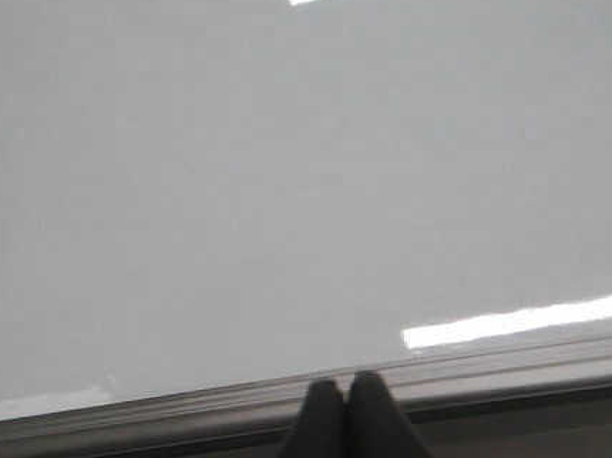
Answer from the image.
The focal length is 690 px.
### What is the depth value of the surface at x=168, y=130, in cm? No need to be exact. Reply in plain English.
34 centimetres, roughly.

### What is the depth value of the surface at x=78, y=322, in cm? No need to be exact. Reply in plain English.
33 centimetres, roughly.

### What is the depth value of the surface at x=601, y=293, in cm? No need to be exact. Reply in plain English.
28 centimetres, roughly.

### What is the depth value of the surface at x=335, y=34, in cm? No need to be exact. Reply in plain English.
32 centimetres, roughly.

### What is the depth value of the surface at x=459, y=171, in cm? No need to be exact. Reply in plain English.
30 centimetres, roughly.

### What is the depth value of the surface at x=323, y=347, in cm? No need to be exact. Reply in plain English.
31 centimetres, roughly.

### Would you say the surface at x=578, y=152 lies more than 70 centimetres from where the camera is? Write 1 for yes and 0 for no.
0

